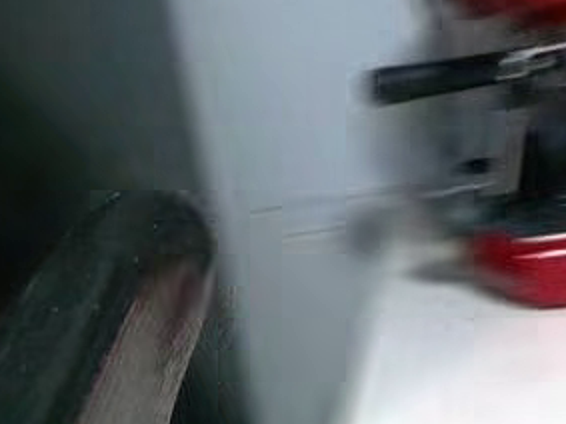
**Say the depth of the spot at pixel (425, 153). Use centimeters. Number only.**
75.9

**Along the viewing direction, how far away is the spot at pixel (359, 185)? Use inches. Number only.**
30.5

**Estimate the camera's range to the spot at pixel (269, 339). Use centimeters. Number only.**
81.7

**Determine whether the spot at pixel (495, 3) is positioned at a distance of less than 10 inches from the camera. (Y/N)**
N

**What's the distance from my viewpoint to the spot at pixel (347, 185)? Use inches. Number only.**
30.6

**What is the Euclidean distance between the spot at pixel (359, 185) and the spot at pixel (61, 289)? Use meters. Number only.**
0.708

